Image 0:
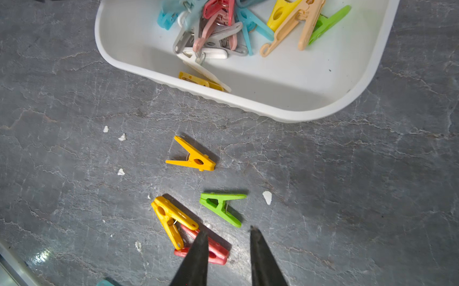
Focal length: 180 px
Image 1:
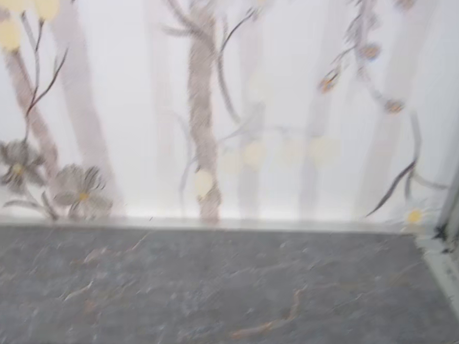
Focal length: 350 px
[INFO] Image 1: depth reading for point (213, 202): 57.4 cm.
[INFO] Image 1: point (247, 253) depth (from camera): 53.4 cm.
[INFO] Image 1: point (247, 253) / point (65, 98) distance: 34.1 cm.
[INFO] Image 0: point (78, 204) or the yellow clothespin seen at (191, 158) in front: The yellow clothespin seen at (191, 158).
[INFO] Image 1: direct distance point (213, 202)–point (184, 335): 21.2 cm.
